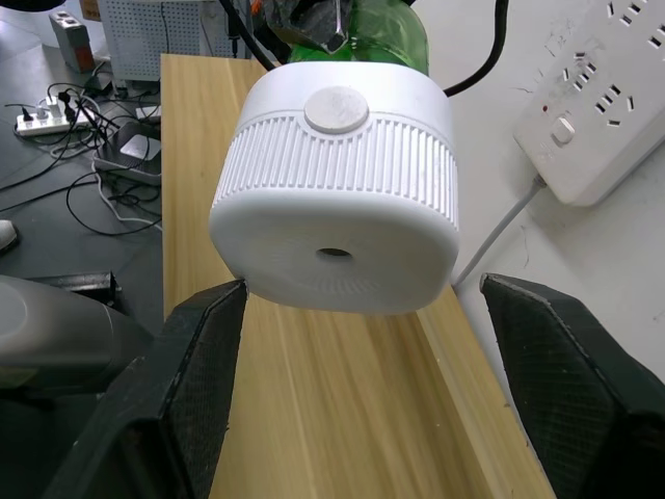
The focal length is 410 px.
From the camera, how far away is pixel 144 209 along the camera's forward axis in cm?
115.6

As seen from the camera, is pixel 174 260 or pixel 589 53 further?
pixel 174 260

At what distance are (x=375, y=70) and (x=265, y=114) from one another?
0.092ft

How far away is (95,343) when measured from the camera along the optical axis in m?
0.40

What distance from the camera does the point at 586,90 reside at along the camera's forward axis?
0.814ft

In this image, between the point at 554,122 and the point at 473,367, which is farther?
the point at 473,367

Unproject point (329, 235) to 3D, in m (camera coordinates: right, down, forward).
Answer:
(-0.001, -0.003, 0.087)

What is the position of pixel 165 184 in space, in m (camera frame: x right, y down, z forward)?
(-0.184, -0.073, 0.444)

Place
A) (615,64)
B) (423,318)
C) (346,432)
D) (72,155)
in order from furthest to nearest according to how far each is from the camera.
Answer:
(72,155) > (423,318) > (346,432) > (615,64)

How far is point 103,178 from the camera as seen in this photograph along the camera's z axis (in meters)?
1.19

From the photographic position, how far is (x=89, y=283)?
2.840 feet

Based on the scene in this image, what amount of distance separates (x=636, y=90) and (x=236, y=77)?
52.1 cm

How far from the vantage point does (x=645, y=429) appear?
2.24 inches

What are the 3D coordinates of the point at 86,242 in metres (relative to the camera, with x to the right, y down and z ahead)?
(-0.644, -0.022, 1.052)

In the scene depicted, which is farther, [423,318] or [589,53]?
[423,318]

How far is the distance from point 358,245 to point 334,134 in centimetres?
2.4

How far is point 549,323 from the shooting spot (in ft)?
0.24

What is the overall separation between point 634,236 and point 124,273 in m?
1.05

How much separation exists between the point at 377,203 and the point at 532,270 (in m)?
0.31

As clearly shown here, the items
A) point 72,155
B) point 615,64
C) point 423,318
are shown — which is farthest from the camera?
point 72,155

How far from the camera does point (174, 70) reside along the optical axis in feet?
1.90

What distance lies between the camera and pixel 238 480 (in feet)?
0.97

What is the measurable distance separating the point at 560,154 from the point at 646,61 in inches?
2.71
